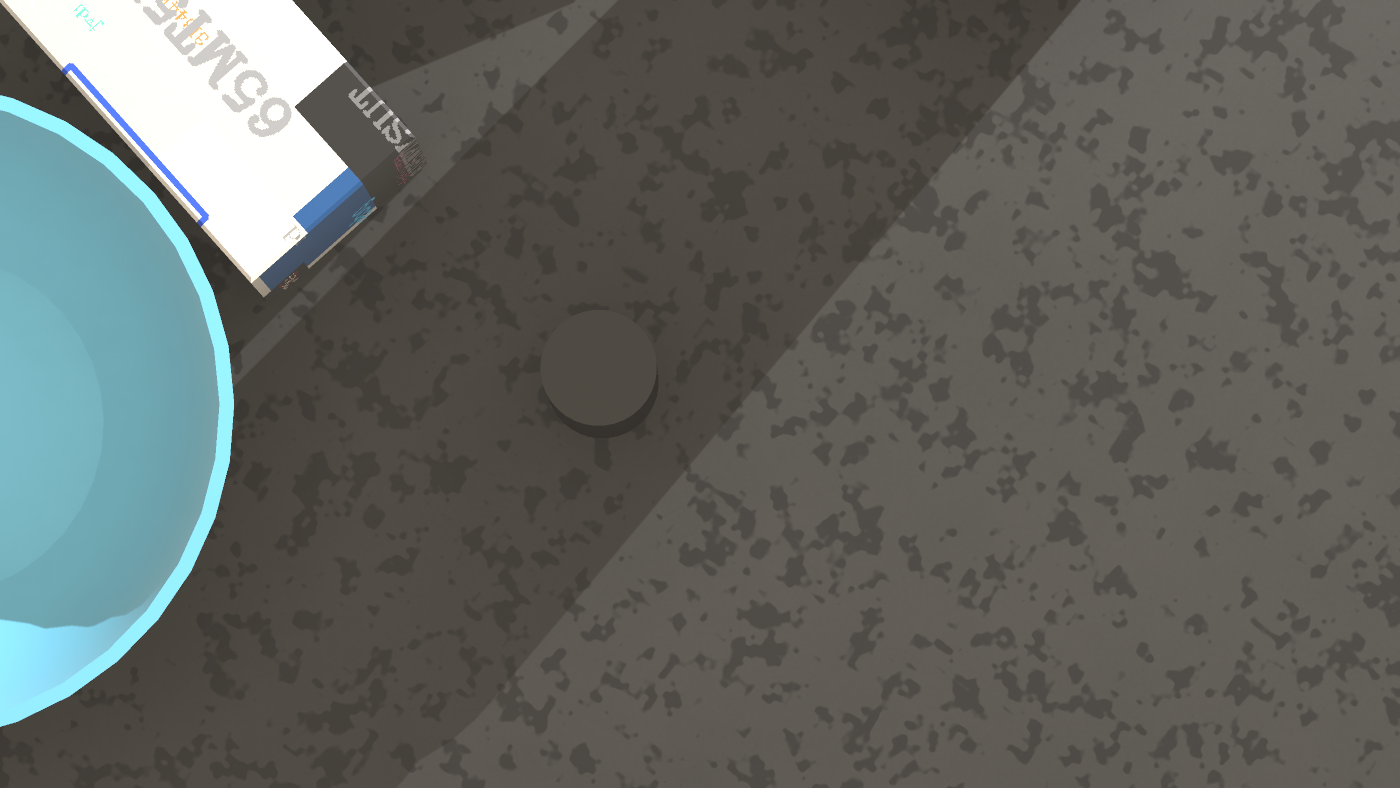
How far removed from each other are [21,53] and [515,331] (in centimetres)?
12.2

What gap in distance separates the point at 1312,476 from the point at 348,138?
0.217 m

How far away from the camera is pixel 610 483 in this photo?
36.90 inches

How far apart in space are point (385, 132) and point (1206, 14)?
0.180 meters

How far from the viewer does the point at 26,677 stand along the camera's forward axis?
905 millimetres

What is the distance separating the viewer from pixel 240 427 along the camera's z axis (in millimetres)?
939

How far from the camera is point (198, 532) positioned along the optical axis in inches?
35.28

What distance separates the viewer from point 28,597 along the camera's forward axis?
92.6 centimetres

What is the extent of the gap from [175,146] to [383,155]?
4.3 cm

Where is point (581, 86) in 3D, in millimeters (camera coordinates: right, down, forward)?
(-25, -66, 945)

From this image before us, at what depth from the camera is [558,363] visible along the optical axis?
908 millimetres

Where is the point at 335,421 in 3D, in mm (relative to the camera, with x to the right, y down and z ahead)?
(-78, 6, 939)

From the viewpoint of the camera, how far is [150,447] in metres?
0.924

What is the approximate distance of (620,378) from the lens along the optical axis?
2.977ft

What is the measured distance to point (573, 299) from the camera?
941 mm

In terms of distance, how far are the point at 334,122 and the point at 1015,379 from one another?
0.510ft

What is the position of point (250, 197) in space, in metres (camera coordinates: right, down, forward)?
(-0.092, -0.040, 0.904)

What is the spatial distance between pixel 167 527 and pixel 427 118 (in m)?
0.106
